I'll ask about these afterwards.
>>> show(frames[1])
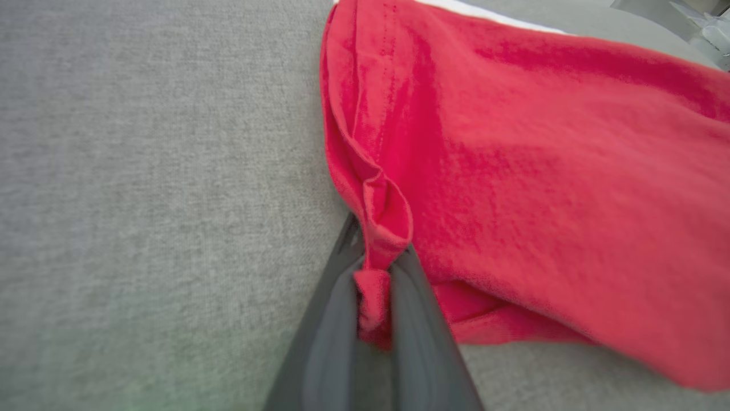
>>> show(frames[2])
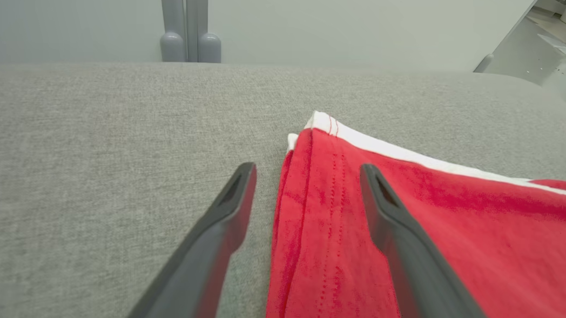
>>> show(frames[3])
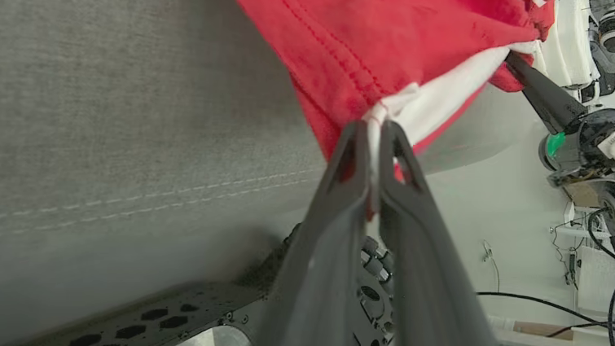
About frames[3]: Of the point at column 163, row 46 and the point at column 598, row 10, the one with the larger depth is the point at column 598, row 10.
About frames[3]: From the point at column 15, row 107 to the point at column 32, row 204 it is 3 cm.
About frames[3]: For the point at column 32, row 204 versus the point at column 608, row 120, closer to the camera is the point at column 32, row 204.
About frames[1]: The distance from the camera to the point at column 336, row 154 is 9 cm.
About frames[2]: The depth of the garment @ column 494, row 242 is 14 cm.
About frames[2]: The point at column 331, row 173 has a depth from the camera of 14 cm.
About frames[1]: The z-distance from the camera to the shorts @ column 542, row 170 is 10 cm.
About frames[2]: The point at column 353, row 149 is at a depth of 16 cm.
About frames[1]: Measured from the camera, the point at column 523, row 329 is 9 cm away.
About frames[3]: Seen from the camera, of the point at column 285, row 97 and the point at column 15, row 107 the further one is the point at column 285, row 97.
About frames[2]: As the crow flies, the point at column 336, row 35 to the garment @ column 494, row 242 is 57 cm.
